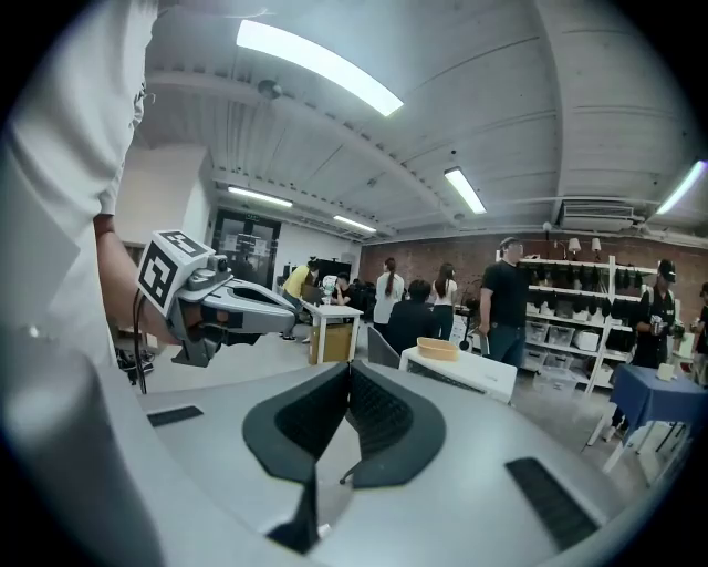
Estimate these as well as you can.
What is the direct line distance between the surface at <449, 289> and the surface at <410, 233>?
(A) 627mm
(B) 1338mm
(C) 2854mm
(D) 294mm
C
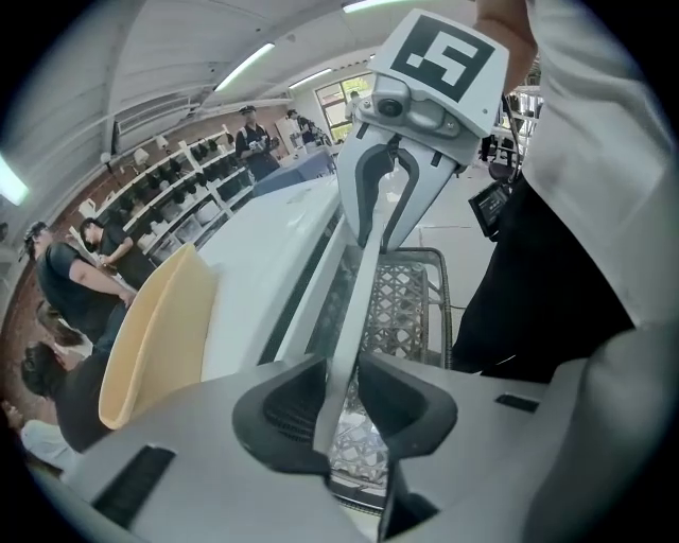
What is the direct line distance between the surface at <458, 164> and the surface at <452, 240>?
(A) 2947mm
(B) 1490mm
B
